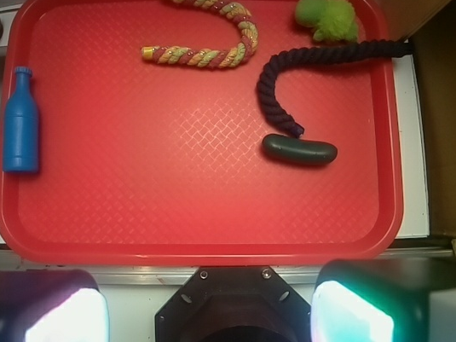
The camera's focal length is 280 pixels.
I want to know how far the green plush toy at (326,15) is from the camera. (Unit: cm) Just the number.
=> 27.3
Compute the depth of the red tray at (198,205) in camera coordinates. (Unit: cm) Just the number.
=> 28.9
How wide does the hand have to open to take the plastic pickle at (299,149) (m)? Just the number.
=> 0.023
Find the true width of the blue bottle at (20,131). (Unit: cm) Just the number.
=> 3.3
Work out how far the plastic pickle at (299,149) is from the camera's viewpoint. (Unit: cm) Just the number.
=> 27.3
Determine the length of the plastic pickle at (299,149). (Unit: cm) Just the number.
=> 7.4
